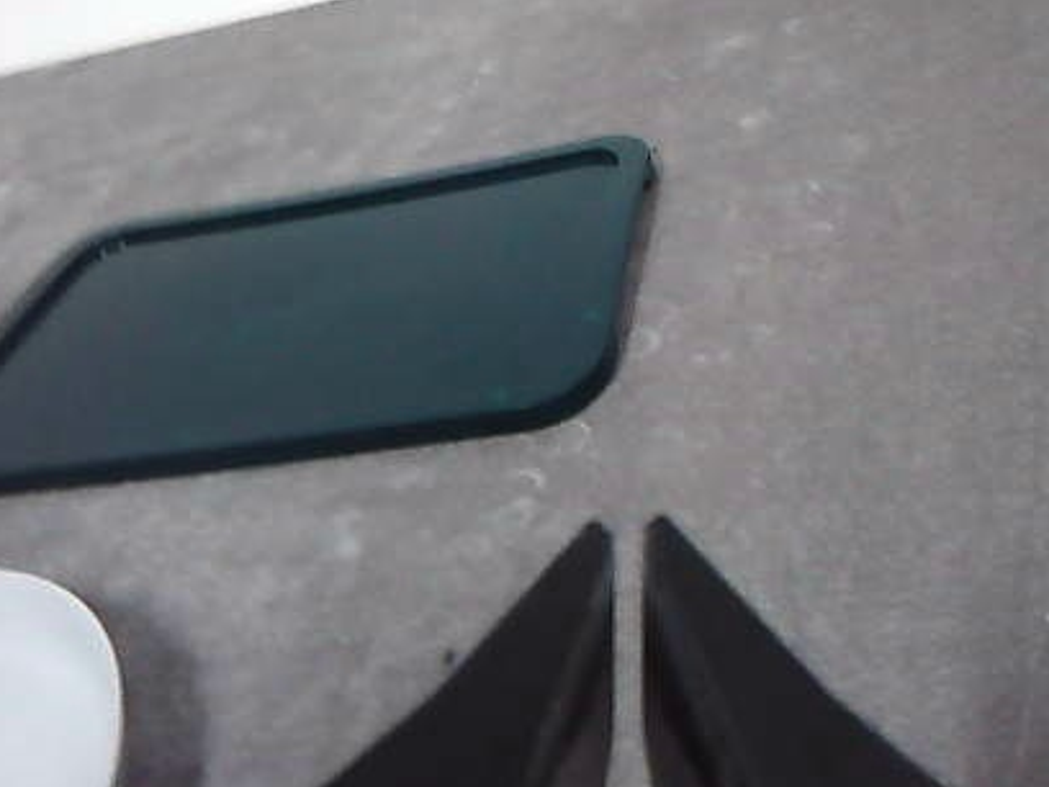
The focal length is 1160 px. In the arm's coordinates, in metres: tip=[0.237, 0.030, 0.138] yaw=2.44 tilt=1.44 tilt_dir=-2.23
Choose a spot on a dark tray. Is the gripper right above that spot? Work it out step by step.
Dark tray: pixel (296, 322)
Where the gripper would land: below the picture
Gap right in the picture: about -0.153 m
Gap up in the picture: about 0.265 m
Picture right, in the arm's axes = (cos(yaw), sin(yaw)) = (cos(2.44), sin(2.44)) = (-0.764, 0.645)
Picture up, in the arm's axes = (-sin(yaw), cos(yaw)) = (-0.645, -0.764)
Move = gap right * picture right + gap up * picture up = -0.153 * (-0.764, 0.645) + 0.265 * (-0.645, -0.764) = (-0.054, -0.301) m
New position = tip + move = (0.237, 0.030) + (-0.054, -0.301) = (0.183, -0.271) m
Distance to move = sqrt((-0.054)^2 + (-0.301)^2) = 0.306 m
Lined up (within 0.02 m)? 0.306 >= 0.02, so no
